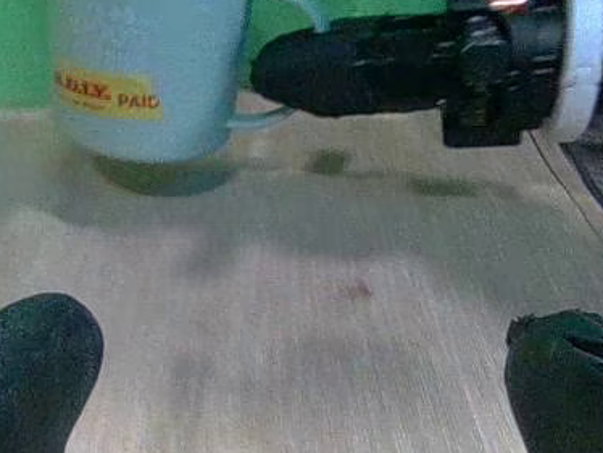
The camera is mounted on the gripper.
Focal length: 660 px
Is the point at (245, 400) at less than 10 cm from the camera? Write 1 for yes and 0 for no.
0

Is it the case that the point at (270, 137) is closer to the camera than the point at (223, 361)? Write 1 for yes and 0 for no.
0

From where this photo was taken, how far away is the point at (261, 282)?
about 25.3 cm

